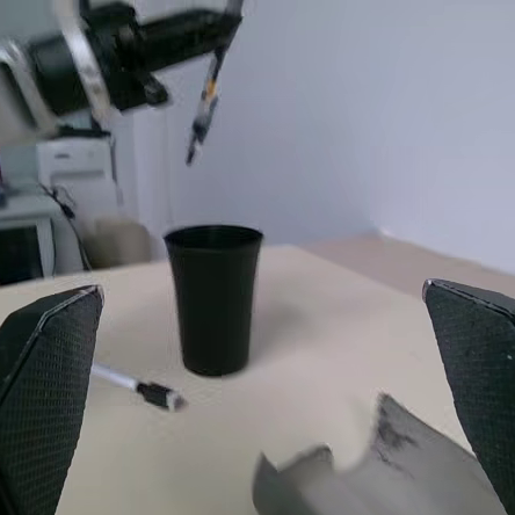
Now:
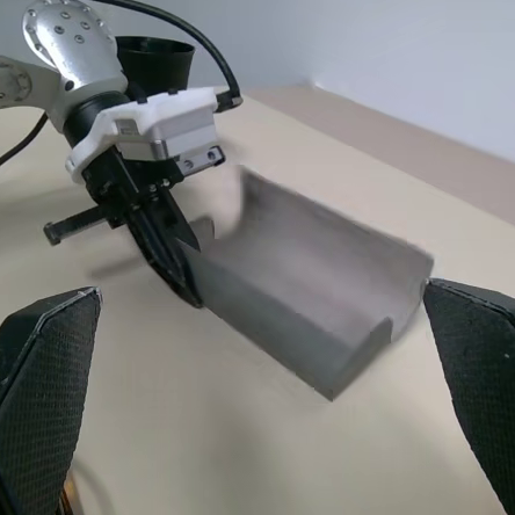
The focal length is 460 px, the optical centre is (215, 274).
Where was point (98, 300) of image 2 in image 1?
on the gripper
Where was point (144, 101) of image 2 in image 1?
moved
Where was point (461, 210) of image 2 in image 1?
out of view
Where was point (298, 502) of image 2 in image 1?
out of view
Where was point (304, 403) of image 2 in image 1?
out of view
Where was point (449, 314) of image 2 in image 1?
on the gripper
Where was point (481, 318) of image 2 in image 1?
on the gripper
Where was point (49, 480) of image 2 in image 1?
on the gripper
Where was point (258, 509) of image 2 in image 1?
out of view
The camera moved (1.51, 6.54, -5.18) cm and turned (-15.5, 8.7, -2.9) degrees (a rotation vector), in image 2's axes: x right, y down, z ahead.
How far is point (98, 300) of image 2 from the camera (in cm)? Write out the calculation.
In image 1: it moves with the camera, so can't triangulate
Estimated depth ≈ 10.4 cm
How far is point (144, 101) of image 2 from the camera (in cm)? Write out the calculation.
In image 1: it moved, so can't triangulate
Estimated depth ≈ 22.9 cm
